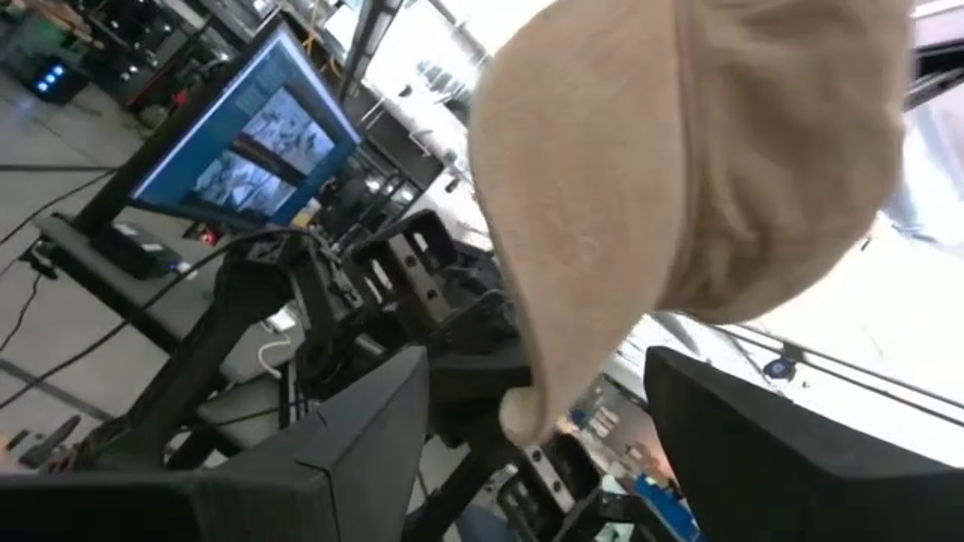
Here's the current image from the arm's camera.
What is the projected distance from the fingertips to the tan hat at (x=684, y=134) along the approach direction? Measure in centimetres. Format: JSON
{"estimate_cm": 6.1}

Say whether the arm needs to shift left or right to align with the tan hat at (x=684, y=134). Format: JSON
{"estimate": "right"}

